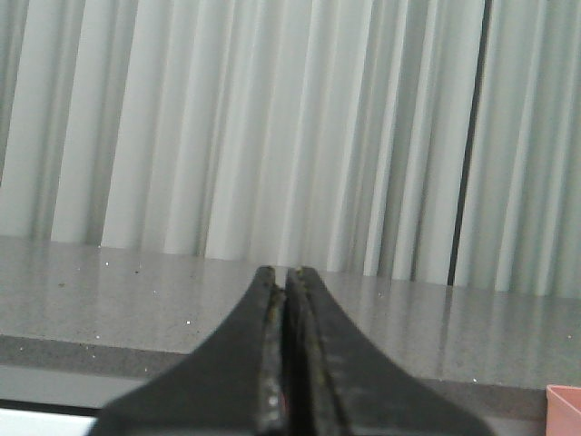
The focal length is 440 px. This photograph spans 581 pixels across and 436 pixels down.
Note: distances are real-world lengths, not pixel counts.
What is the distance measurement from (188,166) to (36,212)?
43.2 centimetres

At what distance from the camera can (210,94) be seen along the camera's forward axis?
121.4cm

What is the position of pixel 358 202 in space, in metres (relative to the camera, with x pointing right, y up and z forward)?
(0.187, -0.012, 1.241)

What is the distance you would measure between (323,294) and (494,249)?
4.216 feet

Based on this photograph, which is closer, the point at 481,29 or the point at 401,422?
the point at 401,422

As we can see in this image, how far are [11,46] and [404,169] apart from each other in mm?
1108

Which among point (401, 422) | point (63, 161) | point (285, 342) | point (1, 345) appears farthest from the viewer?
point (63, 161)

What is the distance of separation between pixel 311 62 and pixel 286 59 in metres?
0.070

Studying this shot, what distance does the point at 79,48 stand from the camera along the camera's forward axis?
46.45 inches

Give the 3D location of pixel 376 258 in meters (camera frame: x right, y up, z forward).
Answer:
(0.235, -0.167, 1.229)

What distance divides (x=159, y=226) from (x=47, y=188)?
0.318 meters

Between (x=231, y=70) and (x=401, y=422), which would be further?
(x=231, y=70)

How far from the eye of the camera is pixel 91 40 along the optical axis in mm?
1186

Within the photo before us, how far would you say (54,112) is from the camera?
121.3 centimetres

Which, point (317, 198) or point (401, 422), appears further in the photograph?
point (317, 198)

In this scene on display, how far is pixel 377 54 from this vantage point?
47.91 inches

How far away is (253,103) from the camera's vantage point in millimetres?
1199

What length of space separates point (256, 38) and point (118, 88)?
39.8cm

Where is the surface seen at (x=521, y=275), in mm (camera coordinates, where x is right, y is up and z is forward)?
(647, -218, 1261)

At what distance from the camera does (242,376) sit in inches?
2.61

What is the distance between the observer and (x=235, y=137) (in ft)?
3.918

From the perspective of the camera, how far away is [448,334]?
0.777 m

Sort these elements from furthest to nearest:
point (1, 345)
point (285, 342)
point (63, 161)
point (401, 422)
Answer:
1. point (63, 161)
2. point (1, 345)
3. point (285, 342)
4. point (401, 422)
